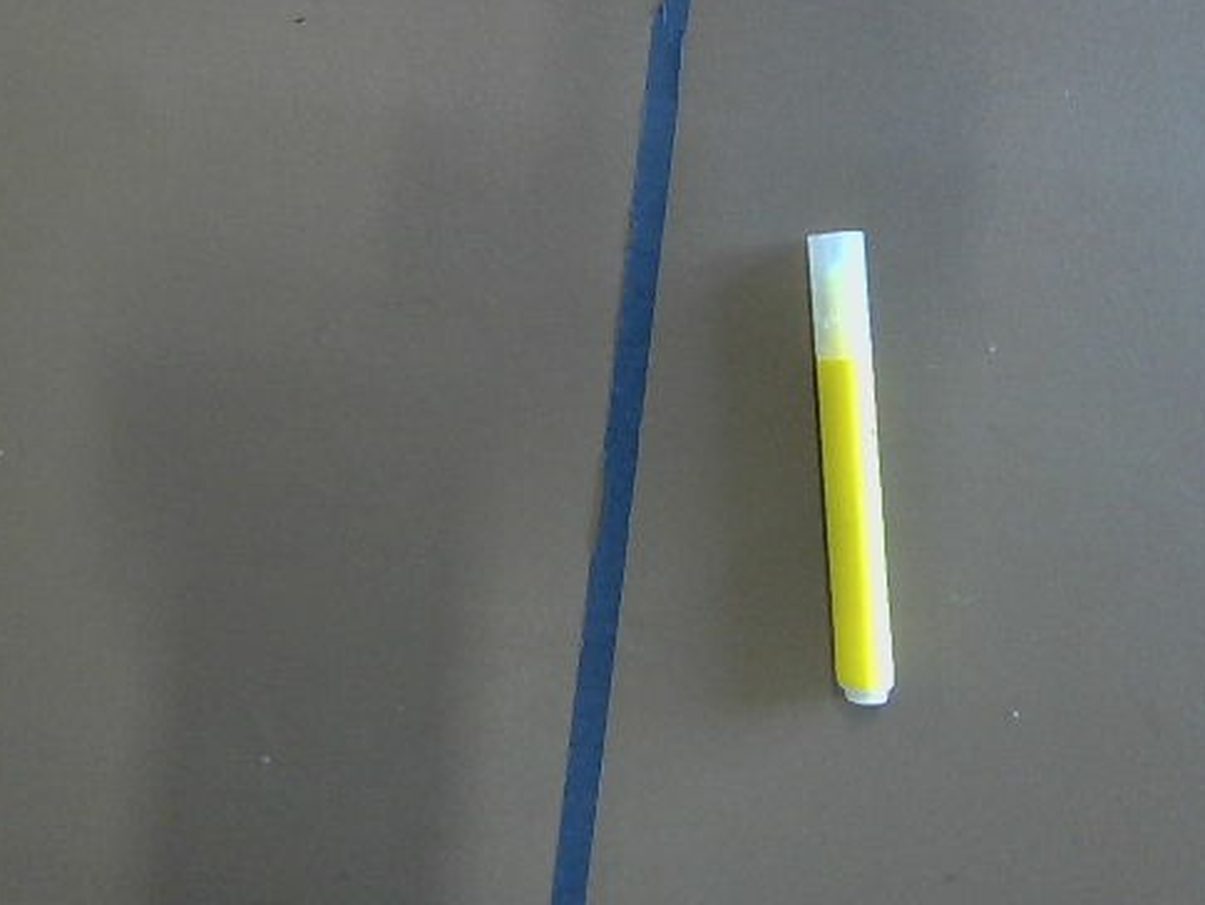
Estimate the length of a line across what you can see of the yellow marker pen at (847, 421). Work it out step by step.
Actual size ≈ 13.4 cm
Edge pixels: (835, 232), (866, 703)
Apparent size = √((866 − 835)² + (703 − 232)²) = 472 px
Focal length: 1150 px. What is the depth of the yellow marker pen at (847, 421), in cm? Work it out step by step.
Distance = focal length × actual size / apparent size = 1150 × 13.4 / 472 = 32.6 cm
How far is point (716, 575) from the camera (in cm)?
33.6
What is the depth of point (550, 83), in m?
0.34
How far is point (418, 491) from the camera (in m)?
0.34
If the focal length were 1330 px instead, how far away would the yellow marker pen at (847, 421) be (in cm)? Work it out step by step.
Distance = focal length × actual size / apparent size = 1330 × 13.4 / 472 = 37.8 cm
